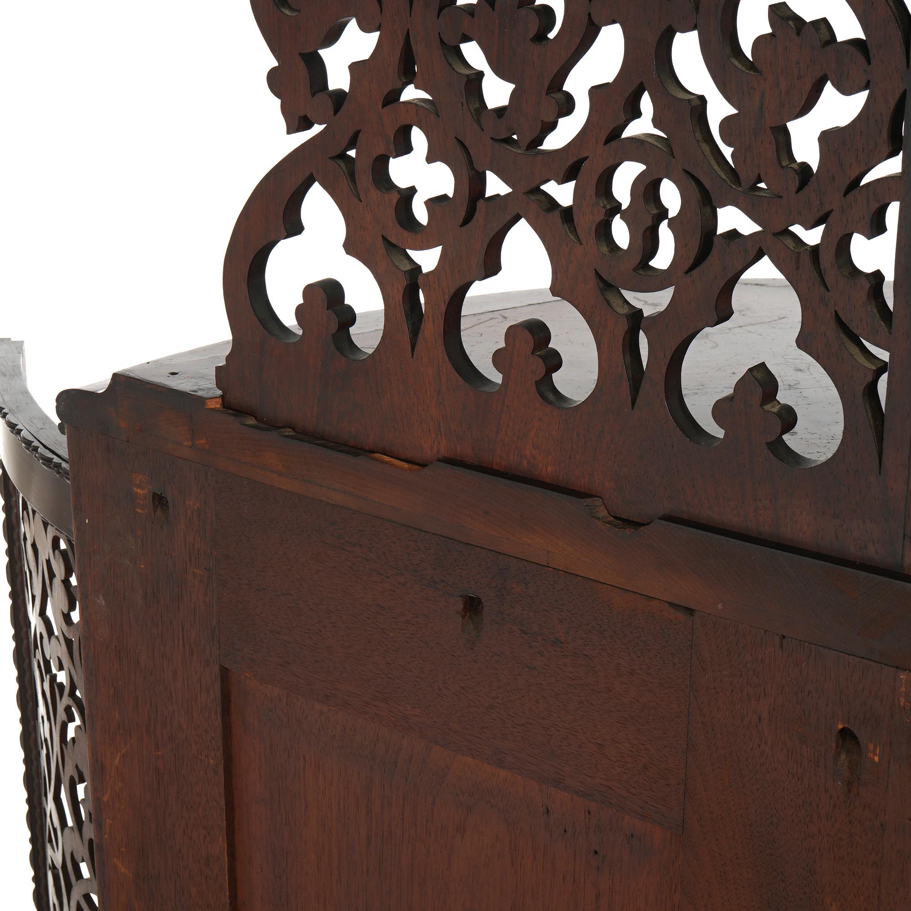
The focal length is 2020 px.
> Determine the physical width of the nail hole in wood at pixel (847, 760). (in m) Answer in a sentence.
The nail hole in wood at pixel (847, 760) measures 0.013 m across.
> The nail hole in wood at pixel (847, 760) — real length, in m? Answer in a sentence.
The span of the nail hole in wood at pixel (847, 760) along its longest direction is 0.035 m.
